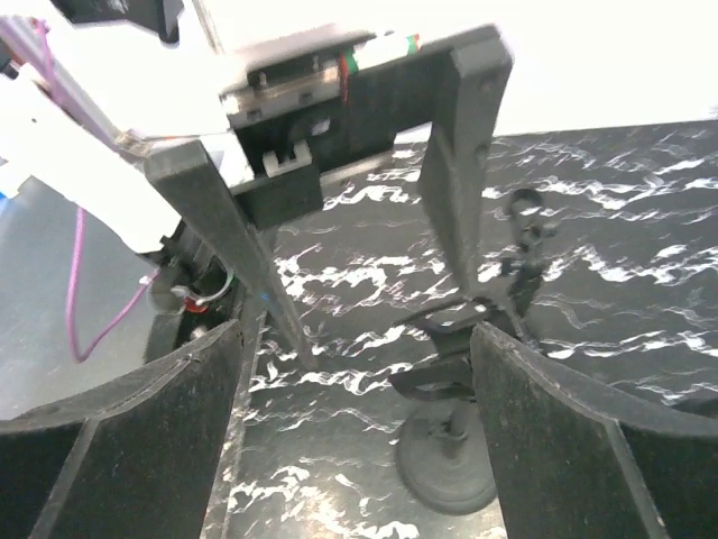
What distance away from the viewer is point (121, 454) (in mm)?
74

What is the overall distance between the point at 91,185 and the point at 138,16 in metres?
0.271

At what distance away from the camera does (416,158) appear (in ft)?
2.205

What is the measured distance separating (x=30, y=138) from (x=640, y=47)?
721 mm

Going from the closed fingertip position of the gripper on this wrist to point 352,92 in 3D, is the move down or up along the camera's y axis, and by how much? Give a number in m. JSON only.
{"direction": "up", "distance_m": 0.087}

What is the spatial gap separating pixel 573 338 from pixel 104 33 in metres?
0.754

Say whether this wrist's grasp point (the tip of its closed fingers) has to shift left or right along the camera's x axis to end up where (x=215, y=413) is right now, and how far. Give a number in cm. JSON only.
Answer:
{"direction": "left", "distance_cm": 3.8}

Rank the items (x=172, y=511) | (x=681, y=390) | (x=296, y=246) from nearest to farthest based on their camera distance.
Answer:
(x=172, y=511), (x=681, y=390), (x=296, y=246)

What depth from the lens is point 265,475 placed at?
0.486 m

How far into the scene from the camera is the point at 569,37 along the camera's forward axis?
58.3 centimetres

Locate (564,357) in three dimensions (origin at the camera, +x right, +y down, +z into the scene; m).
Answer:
(0.231, 0.094, 0.492)

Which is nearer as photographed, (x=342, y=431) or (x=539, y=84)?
(x=342, y=431)

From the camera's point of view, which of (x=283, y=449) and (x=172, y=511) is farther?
(x=283, y=449)

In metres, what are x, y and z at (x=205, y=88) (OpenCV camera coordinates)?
(-0.246, -0.297, 0.700)

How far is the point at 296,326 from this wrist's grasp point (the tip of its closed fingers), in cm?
6.5

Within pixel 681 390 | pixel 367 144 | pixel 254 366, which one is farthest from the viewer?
pixel 254 366

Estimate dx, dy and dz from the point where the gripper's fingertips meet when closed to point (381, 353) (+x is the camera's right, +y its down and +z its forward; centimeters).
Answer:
(2.8, 7.6, 38.2)

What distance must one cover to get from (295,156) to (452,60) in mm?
77

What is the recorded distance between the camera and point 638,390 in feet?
1.514

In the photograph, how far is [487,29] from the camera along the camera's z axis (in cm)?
16.0

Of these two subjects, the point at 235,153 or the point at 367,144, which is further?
the point at 235,153

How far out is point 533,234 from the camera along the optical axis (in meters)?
0.349

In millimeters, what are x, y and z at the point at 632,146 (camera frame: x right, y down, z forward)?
(386, -180, 616)

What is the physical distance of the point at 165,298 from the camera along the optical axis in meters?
0.626

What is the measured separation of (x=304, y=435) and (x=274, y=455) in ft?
0.131

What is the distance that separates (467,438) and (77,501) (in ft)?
1.495

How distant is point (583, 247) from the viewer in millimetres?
553
